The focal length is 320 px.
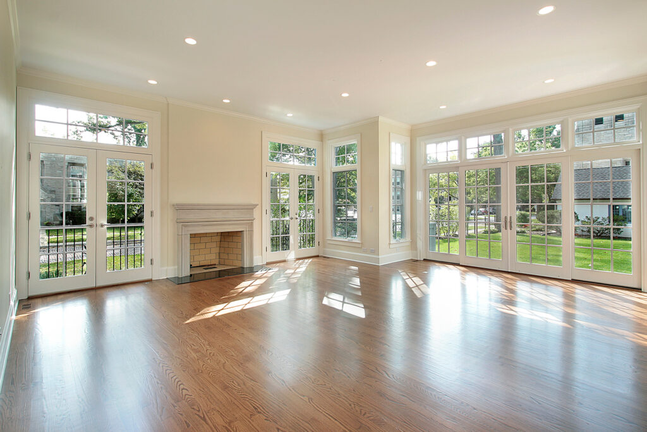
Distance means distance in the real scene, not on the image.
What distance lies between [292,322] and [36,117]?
4.37m

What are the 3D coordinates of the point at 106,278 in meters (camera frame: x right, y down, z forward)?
(-3.26, 0.94, 4.83)

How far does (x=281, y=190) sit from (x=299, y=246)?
1363 mm

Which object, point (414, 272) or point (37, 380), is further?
point (414, 272)

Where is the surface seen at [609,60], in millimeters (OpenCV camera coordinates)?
(3601, -1957, 4047)

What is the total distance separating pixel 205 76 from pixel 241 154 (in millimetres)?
1988

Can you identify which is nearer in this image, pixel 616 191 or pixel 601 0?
pixel 601 0

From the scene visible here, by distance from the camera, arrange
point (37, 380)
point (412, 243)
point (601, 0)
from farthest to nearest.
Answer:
point (412, 243)
point (601, 0)
point (37, 380)

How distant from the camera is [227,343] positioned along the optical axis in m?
2.84

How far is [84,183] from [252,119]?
312 cm

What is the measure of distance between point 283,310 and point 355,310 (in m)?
0.83

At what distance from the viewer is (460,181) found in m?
6.55

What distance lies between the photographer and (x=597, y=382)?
2.18m

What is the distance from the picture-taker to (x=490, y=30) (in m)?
3.36

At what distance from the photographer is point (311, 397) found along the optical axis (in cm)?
202

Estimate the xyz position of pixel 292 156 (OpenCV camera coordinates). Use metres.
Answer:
(-0.71, -1.34, 7.26)

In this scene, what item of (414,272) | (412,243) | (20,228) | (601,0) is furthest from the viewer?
(412,243)

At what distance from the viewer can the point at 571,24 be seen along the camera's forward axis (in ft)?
10.6

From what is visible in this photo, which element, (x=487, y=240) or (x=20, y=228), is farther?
(x=487, y=240)

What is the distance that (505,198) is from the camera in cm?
592

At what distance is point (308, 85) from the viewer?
4.90 m

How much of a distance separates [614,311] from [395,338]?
8.99 feet

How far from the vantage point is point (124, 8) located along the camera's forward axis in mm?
3000
